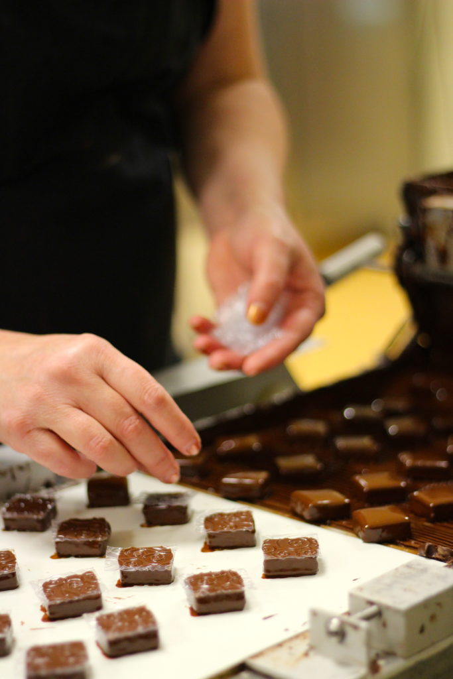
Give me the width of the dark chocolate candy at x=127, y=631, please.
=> Around 30 mm.
